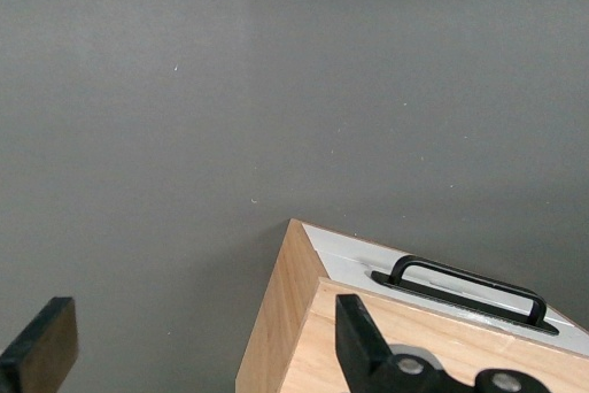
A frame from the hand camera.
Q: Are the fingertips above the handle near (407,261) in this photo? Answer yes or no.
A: no
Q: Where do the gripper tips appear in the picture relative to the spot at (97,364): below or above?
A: above
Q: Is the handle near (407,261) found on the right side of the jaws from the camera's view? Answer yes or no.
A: yes
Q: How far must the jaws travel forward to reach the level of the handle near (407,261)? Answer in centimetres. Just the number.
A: 28
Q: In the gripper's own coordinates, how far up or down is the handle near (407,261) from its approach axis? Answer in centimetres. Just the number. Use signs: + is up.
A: -7
